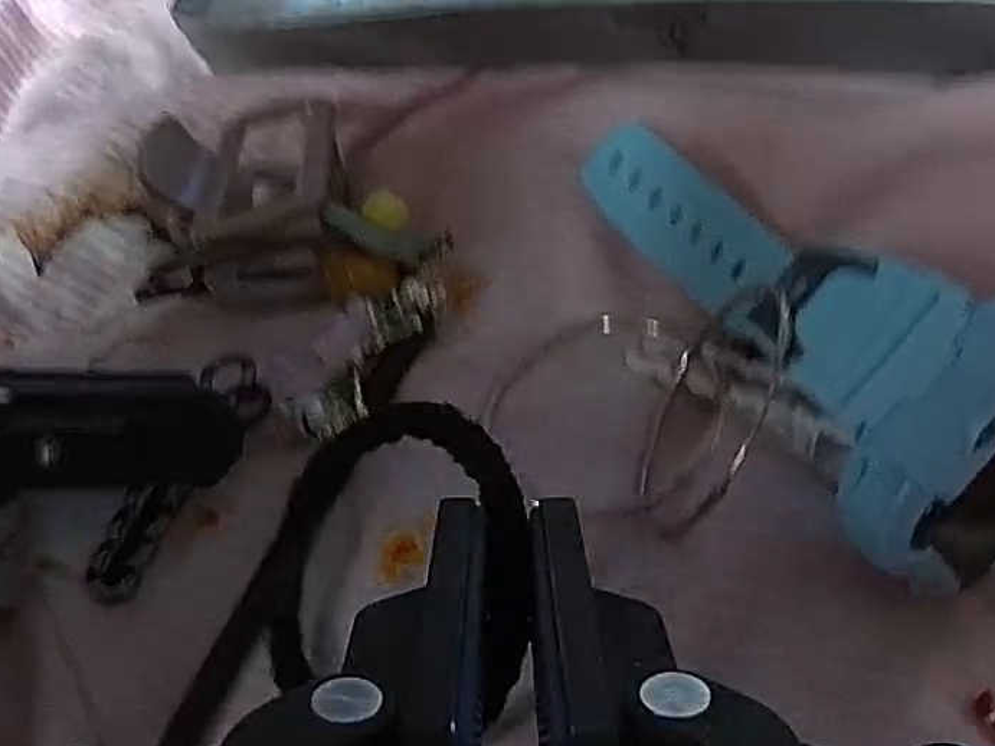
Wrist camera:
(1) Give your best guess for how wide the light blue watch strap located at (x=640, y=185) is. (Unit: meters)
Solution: Looks like 0.021 m.
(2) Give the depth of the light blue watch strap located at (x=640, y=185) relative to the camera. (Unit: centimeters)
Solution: The depth is 18.1 cm.
